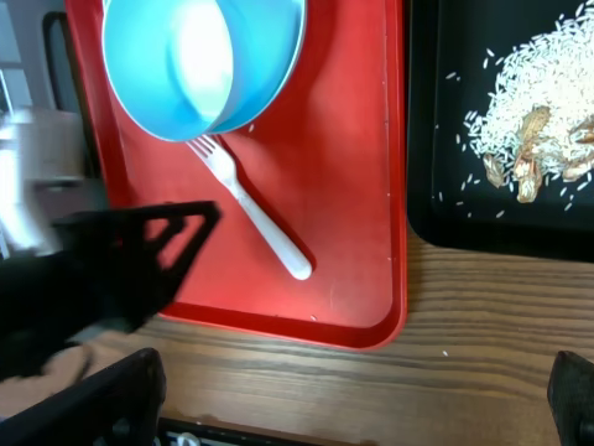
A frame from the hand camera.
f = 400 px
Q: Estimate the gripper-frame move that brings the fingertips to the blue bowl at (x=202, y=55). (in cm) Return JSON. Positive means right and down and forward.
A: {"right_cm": -12.9, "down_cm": -6.0, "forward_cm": 28.3}
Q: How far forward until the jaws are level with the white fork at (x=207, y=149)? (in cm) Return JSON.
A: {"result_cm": 27.1}
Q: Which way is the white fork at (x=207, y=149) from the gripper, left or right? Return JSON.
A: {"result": "left"}
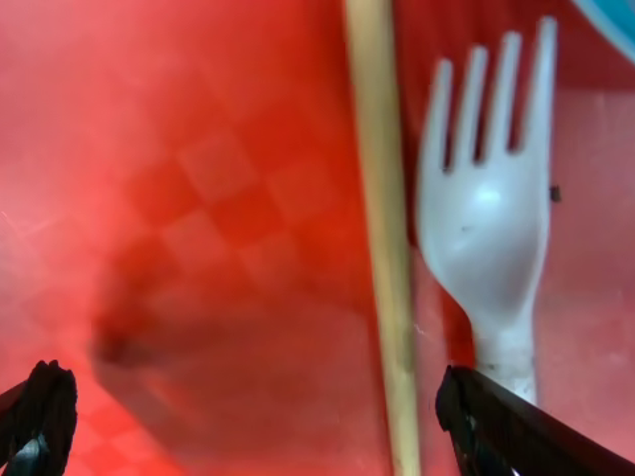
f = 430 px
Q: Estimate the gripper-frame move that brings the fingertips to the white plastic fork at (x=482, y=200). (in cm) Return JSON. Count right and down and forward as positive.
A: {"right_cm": 4.4, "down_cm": -4.2, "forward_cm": 0.7}
